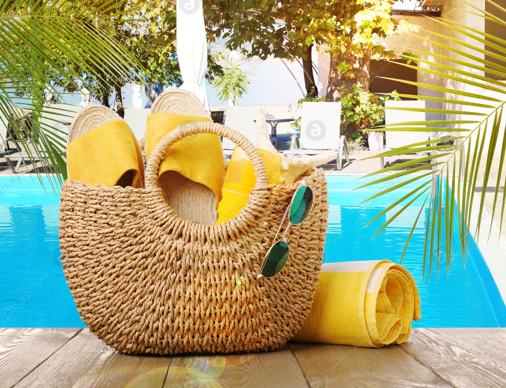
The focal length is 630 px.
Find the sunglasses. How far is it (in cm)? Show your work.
Location: (281, 245)
Endpoints: (266, 277), (307, 187)
Size in pixels = sqrt((307 - 266)**2 + (277 - 187)**2) = 99 px
Real size ~ 13.3 cm
Distance from the camera = focal length * real size / size in pixels = 630 * 13.3 / 99 = 84.6 cm
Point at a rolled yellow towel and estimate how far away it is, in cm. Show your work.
Location: (361, 305)
Endpoints: (292, 339), (417, 291)
Size in pixels = sqrt((417 - 292)**2 + (339 - 291)**2) = 134 px
Real size ~ 20.7 cm
Distance from the camera = focal length * real size / size in pixels = 630 * 20.7 / 134 = 97.3 cm
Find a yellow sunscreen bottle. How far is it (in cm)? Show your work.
Location: (244, 181)
Endpoints: (216, 222), (269, 150)
Size in pixels = sqrt((269 - 216)**2 + (222 - 150)**2) = 89 px
Real size ~ 13.2 cm
Distance from the camera = focal length * real size / size in pixels = 630 * 13.2 / 89 = 93.4 cm
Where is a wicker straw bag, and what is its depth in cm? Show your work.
Location: (189, 263)
Endpoints: (62, 257), (318, 267)
Size in pixels = sqrt((318 - 62)**2 + (267 - 257)**2) = 256 px
Real size ~ 35.3 cm
Distance from the camera = focal length * real size / size in pixels = 630 * 35.3 / 256 = 86.9 cm
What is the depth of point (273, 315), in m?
0.896
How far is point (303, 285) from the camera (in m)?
0.913
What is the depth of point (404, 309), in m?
0.991
